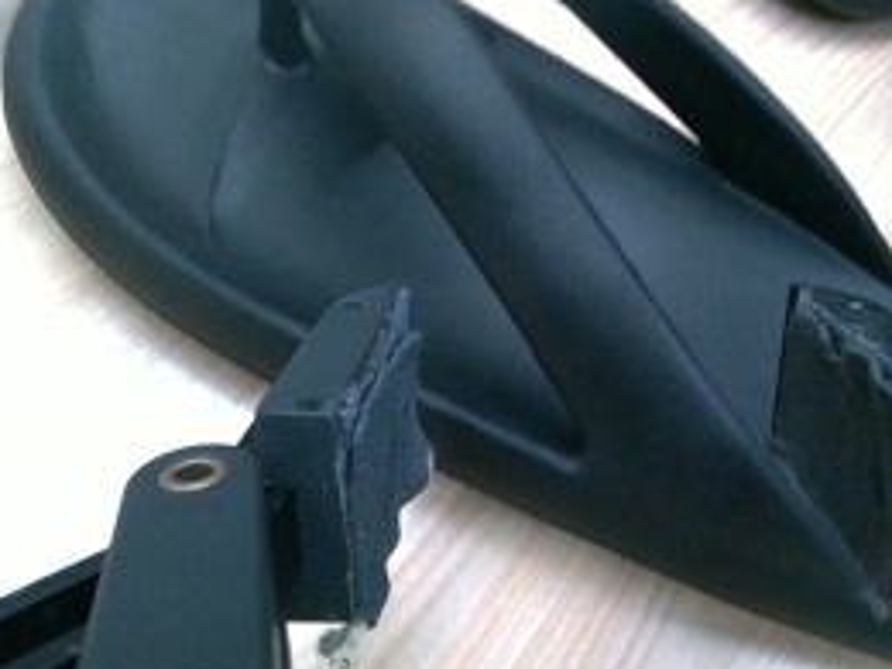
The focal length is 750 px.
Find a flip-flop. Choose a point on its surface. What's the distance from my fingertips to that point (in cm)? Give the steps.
Where the fingertips would meet: pixel (591, 342), depth ≈ 11.2 cm
Flip-flop: pixel (708, 389), depth ≈ 13.6 cm
Forward = object depth - fingertip depth = 13.6 - 11.2 = 2.4 cm
Right of the fingertips ≈ 2.4 cm
Down from the fingertips ≈ 0.9 cm
Straight-line distance = √(forward² + right² + down²) = √(2.4² + 2.4² + 0.9²) = 3.5 cm
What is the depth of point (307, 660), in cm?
14.1
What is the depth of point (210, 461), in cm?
7.0
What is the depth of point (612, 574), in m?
0.165
